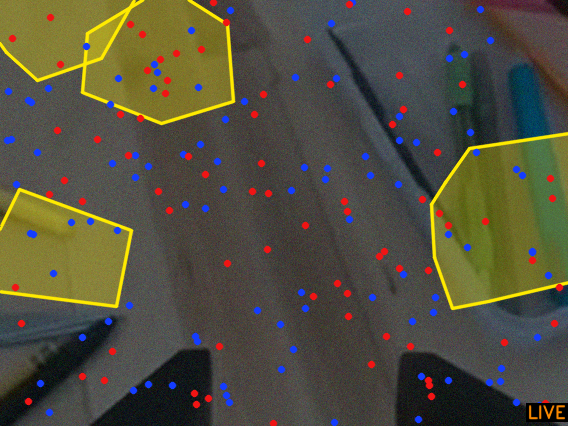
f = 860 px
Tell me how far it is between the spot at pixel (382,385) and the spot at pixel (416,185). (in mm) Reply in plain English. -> ~99 millimeters
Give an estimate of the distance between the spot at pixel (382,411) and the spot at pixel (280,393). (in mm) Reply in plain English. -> Looks like 42 millimeters.
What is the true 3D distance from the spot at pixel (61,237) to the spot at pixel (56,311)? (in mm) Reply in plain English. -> 40 millimeters
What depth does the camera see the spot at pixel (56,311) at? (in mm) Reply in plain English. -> It's 373 millimeters away.
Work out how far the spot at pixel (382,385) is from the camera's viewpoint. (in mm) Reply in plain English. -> I'd say 352 millimeters.
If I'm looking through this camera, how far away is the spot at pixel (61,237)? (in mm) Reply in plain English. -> Maybe 397 millimeters.
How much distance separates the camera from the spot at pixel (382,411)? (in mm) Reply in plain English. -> About 346 millimeters.
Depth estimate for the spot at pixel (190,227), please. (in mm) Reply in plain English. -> Its depth is about 398 millimeters.
